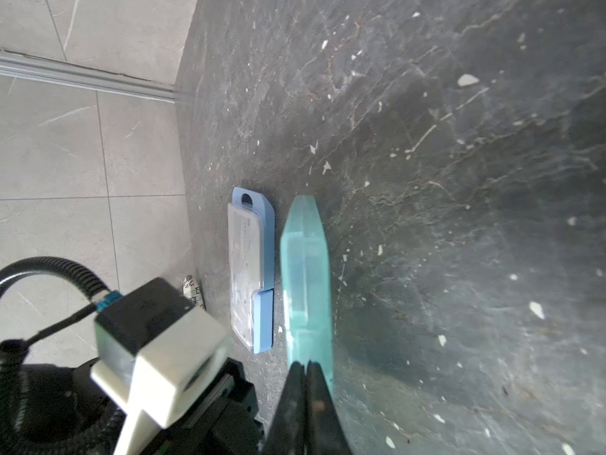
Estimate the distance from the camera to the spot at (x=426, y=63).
14.0 cm
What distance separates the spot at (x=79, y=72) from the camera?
64.6 cm
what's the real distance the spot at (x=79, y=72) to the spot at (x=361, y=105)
80.7 cm
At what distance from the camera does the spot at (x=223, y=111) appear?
40.4 cm
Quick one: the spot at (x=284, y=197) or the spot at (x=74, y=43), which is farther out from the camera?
the spot at (x=74, y=43)
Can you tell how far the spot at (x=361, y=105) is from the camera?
18.0 cm
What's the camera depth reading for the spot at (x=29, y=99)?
61.1 cm
